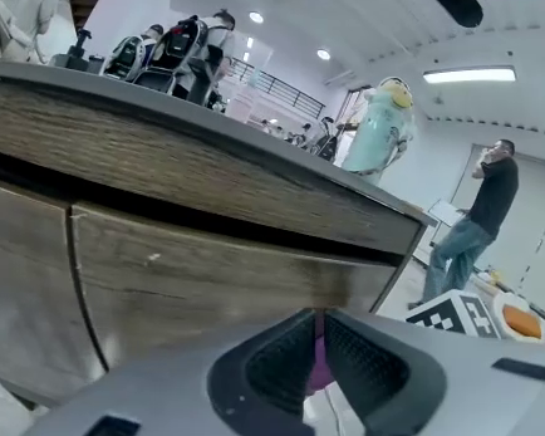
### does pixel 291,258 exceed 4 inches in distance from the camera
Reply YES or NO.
YES

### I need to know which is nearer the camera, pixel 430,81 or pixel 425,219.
Pixel 425,219

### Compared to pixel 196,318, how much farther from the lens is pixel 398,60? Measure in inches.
Roughly 66.7 inches

